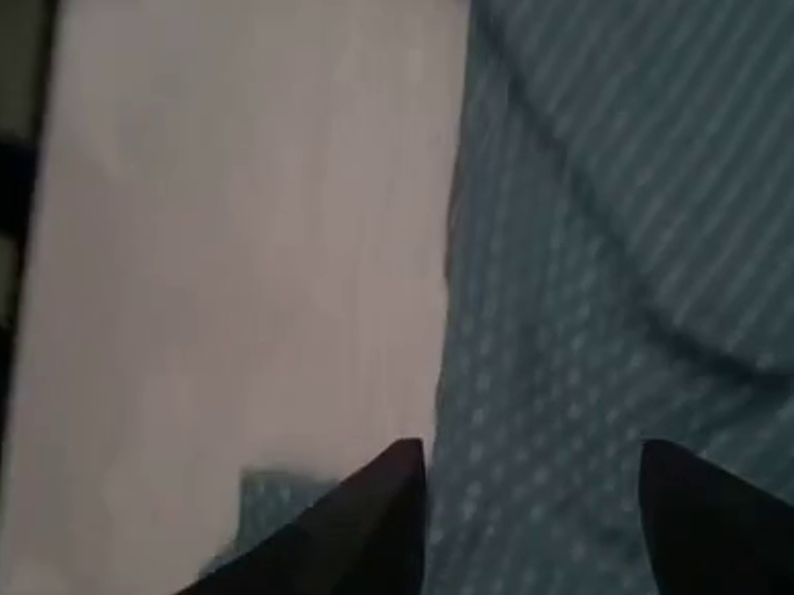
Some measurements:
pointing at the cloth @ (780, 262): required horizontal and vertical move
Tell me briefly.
7.9 cm right and 1.5 cm up in the tool frame.
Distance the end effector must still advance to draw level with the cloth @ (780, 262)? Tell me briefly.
About 8.7 cm, forward only.
